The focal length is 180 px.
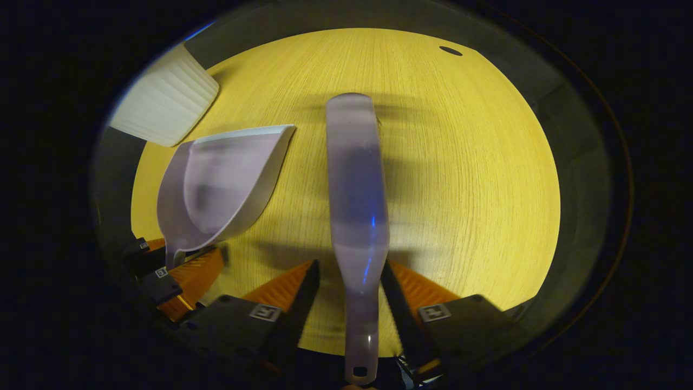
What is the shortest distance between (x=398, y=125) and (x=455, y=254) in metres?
0.146

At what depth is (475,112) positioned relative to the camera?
141 millimetres

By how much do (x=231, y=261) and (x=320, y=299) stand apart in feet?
0.349

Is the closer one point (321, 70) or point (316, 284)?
point (316, 284)

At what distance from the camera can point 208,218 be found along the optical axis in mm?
155

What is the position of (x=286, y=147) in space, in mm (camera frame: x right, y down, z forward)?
(-59, -56, 151)

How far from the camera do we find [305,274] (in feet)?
0.348

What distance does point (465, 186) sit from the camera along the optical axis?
0.437ft

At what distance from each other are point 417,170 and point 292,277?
137 millimetres

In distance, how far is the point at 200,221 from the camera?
6.11 inches

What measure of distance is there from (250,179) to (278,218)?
0.056m

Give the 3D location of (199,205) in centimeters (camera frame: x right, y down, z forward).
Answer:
(-18.7, 0.8, 15.8)

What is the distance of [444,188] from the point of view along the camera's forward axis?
13.5 cm

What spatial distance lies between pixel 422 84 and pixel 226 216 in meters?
0.286

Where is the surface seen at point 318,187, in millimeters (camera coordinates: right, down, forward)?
(-26, -11, 148)

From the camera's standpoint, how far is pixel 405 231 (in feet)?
0.441

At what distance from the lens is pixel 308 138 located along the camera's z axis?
0.154 m

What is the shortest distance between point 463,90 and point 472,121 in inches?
2.55

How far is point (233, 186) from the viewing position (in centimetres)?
15.7
